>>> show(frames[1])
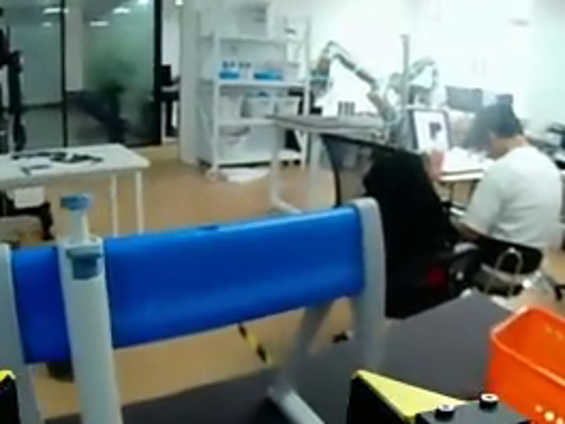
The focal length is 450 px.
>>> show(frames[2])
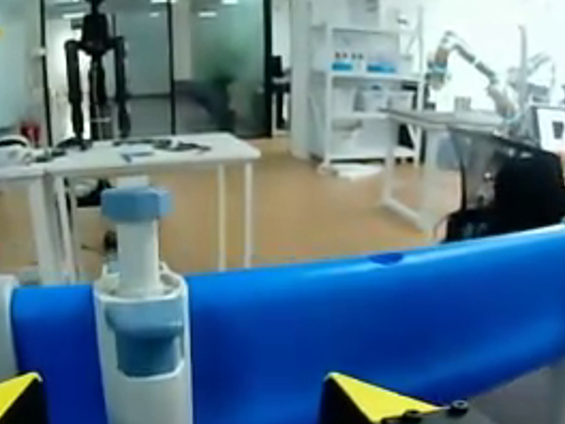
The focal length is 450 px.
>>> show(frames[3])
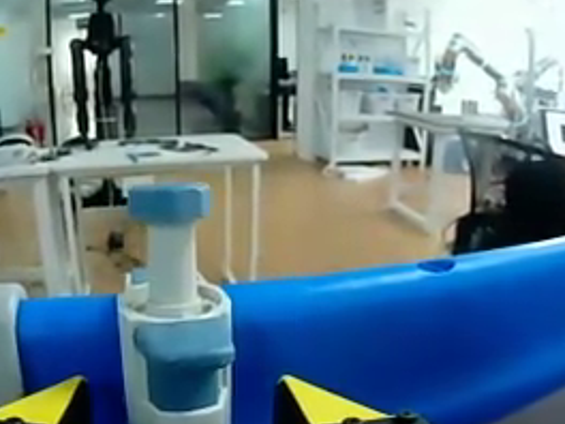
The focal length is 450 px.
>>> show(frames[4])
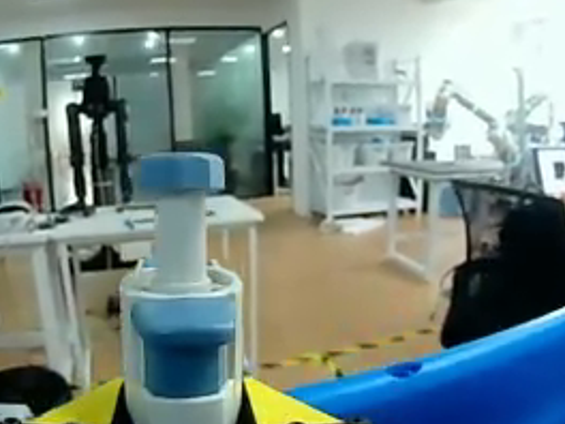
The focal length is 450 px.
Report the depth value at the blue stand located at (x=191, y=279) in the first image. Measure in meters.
0.29
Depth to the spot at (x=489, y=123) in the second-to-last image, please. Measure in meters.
2.93
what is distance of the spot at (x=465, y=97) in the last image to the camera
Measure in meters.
2.53
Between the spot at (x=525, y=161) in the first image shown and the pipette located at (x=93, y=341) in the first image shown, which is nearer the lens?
pipette located at (x=93, y=341) in the first image shown
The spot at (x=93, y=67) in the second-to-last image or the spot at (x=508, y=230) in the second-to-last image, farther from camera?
spot at (x=93, y=67) in the second-to-last image
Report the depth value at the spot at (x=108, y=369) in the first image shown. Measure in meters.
0.23
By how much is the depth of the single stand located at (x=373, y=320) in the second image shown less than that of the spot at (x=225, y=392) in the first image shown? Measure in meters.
0.36
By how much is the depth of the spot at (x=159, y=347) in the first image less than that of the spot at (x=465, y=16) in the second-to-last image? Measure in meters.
2.93
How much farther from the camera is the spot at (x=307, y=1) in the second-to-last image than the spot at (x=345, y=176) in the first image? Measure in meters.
2.88
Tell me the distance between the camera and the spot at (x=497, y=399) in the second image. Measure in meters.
0.45
